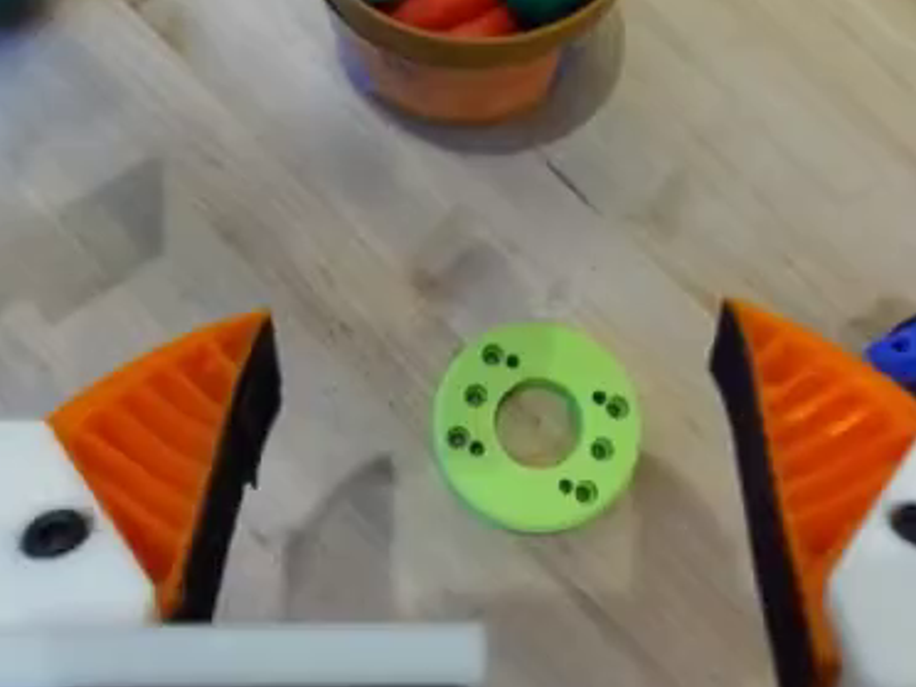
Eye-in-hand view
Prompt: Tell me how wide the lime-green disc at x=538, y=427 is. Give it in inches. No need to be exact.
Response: About 3 in

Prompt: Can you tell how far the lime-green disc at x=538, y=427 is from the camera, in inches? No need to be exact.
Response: About 15 in

